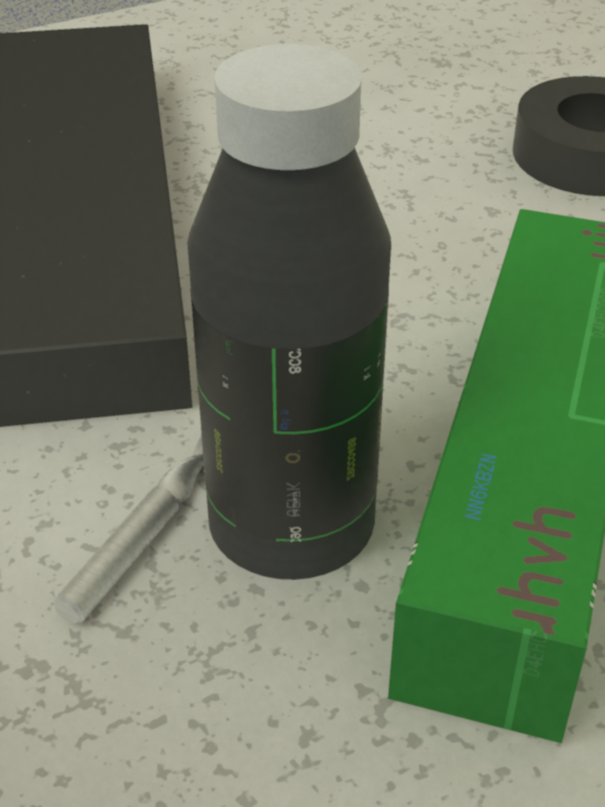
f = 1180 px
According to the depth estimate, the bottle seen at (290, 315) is 10in from the camera.
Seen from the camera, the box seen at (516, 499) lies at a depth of 11in.
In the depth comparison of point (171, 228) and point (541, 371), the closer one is point (541, 371).
